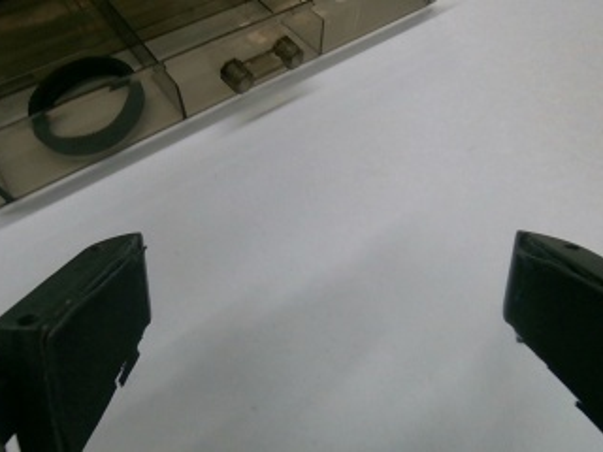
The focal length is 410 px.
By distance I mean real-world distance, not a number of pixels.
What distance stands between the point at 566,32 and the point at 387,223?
0.160 m

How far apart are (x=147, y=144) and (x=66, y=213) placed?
4.2 centimetres

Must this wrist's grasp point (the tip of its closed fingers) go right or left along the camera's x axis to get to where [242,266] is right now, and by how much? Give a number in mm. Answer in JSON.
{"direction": "left", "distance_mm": 25}

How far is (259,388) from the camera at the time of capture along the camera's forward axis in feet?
0.396

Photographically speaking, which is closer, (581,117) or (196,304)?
(196,304)

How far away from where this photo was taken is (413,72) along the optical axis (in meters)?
0.195

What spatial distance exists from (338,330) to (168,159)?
9.3 centimetres

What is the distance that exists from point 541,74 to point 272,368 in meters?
0.186

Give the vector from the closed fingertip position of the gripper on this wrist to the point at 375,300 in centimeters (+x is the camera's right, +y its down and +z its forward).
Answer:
(2.0, 1.8, 2.4)

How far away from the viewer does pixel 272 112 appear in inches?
6.97

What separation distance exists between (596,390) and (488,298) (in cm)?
6.8

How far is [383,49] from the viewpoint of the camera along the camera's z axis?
0.203 metres

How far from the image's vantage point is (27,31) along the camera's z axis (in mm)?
173

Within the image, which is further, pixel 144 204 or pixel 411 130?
pixel 411 130

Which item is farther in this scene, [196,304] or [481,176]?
[481,176]

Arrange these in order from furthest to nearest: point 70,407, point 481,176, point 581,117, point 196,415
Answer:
point 581,117 > point 481,176 > point 196,415 > point 70,407

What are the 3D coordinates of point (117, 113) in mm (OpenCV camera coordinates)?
(-66, -40, 143)

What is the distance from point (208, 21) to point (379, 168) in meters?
0.120

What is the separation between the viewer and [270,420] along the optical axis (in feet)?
0.382

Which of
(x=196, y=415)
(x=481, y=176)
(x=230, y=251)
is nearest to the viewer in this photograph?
(x=196, y=415)

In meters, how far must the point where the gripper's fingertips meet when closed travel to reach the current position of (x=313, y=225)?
0.038

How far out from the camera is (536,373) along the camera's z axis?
129 millimetres

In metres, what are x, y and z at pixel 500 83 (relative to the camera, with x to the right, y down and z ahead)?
(0.093, -0.067, 0.195)

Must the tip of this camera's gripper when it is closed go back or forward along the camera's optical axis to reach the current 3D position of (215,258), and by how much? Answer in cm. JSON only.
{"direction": "forward", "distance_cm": 2.8}

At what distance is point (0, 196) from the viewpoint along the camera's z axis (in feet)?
0.449

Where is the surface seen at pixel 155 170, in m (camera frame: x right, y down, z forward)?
(-0.058, -0.022, 0.158)

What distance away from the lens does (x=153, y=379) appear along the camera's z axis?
12.0cm
